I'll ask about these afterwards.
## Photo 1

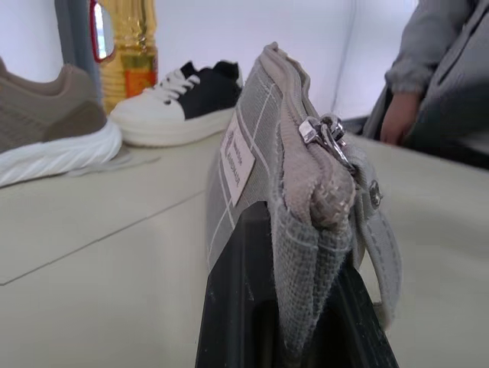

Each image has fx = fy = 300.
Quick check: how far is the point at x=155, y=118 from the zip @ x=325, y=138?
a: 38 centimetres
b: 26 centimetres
a

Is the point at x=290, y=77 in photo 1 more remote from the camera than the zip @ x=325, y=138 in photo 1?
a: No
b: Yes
b

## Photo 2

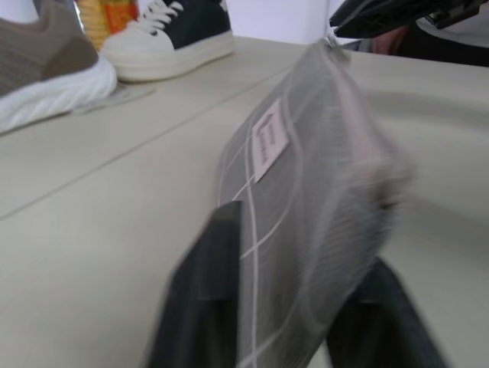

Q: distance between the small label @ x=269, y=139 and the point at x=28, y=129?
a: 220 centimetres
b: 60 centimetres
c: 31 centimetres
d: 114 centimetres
c

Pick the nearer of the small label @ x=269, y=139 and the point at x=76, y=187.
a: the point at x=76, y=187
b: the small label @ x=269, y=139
b

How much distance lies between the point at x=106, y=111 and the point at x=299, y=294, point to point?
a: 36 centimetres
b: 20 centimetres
a

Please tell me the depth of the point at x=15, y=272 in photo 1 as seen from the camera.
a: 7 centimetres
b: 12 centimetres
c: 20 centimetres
c

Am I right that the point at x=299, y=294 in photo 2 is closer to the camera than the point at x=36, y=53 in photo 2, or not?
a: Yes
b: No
a

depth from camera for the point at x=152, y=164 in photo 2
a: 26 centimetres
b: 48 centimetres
a

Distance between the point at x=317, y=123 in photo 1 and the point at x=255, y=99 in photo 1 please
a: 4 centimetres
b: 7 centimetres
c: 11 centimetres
b

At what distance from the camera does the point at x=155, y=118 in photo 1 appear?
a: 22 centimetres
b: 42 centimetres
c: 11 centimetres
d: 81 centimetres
b

